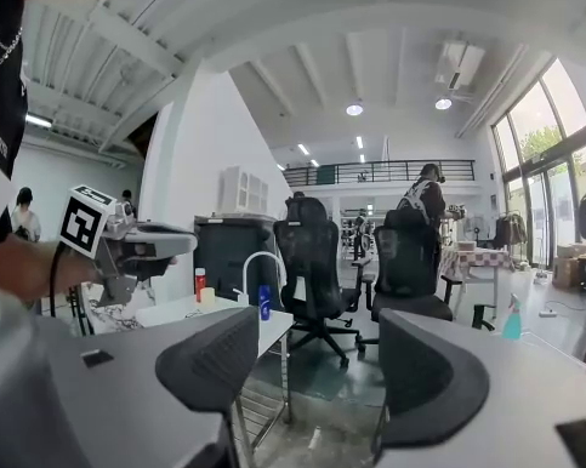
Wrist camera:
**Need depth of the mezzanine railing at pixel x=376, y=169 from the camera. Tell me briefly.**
Estimated at 6.09 m.

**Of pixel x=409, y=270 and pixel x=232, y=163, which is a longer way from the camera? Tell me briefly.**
Pixel x=232, y=163 is the farther one.

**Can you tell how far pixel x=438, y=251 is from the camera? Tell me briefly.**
Somewhere near 1.21 m.

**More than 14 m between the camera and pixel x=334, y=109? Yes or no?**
no

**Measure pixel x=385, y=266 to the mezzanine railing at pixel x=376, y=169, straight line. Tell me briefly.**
Roughly 5.90 m in a straight line.

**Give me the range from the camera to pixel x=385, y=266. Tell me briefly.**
The depth is 1.40 m.

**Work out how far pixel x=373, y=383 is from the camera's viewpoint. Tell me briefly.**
Somewhere near 0.91 m.

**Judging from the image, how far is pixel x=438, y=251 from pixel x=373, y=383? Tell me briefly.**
I get 1.09 m.

